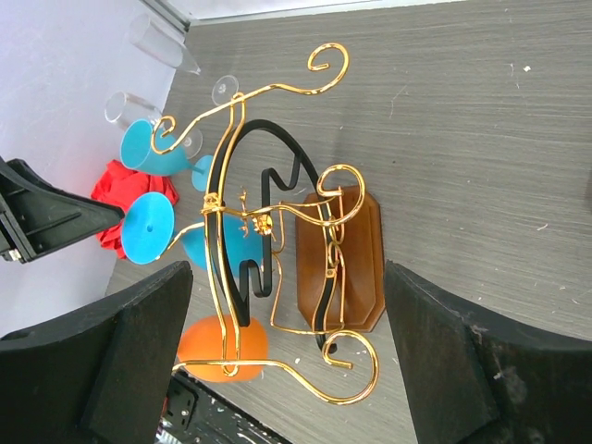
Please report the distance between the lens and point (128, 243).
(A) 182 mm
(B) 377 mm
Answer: B
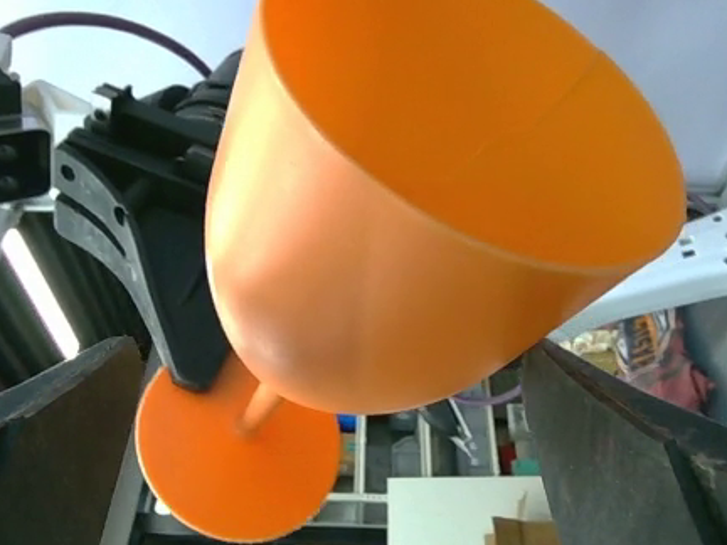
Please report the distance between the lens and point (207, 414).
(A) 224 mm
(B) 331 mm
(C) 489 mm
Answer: A
